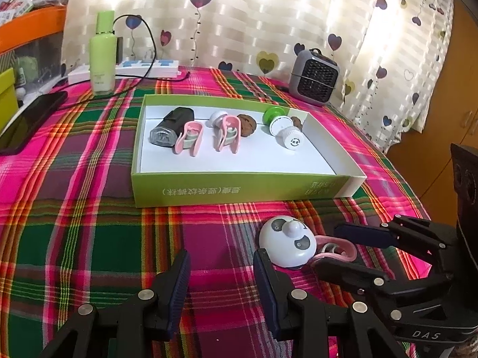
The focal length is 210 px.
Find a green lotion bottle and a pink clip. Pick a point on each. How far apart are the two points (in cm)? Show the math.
Green lotion bottle: pixel (102, 46), depth ≈ 21.4 cm
Pink clip: pixel (230, 125), depth ≈ 22.8 cm
Gap across the image ≈ 24.8 cm
Depth gap = 22.8 − 21.4 = 1.4 cm
Total distance = √(gap across the image² + depth gap²) = √(24.8² + 1.4²) = 24.8 cm
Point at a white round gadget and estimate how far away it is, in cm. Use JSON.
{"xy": [289, 244], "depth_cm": 14.2}
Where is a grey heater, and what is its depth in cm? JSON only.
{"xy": [314, 75], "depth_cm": 38.3}
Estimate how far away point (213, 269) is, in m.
0.135
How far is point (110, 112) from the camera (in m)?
0.239
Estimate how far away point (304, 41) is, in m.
0.454
